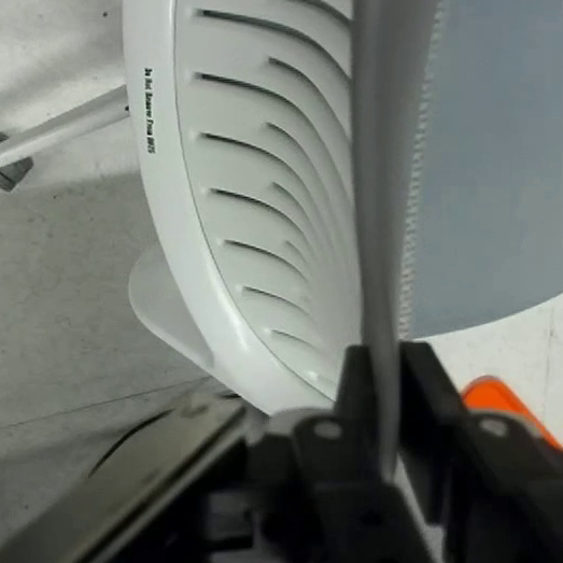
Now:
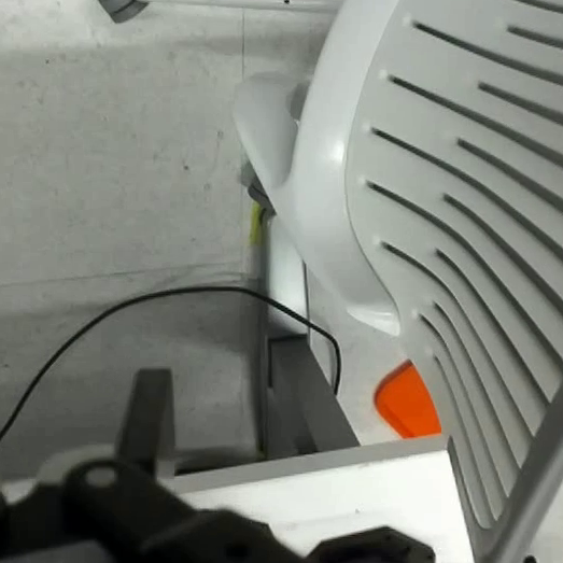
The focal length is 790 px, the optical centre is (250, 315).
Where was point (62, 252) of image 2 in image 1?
[79, 381]
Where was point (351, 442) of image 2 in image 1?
hidden
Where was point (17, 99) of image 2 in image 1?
[28, 236]
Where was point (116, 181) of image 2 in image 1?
[127, 303]
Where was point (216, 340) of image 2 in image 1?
hidden
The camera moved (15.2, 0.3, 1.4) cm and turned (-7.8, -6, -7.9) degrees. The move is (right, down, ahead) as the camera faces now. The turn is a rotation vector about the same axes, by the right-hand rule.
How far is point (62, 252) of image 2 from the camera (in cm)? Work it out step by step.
Match in image 1: (79, 381)
Lens distortion: small
With the camera's turn undone = (79, 381) rotated by (7.8, 6, 7.9) degrees = (164, 255)
Shift in x = 164 − 62 = 102 px
Pixels from centre = 164 − 250 = -86 px
Depth = (focal length × move right − pixels from centre × move ahead) ÷ shift = (790 × 15.2 − (-86) × 1.4) ÷ 102 = (12008 − (-120.4)) ÷ 102 = 12128.4 ÷ 102 = 118.9 cm
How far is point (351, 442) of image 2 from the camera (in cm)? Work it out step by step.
Match in image 1: hidden, so can't triangulate
Depth ≈ 106.4 cm
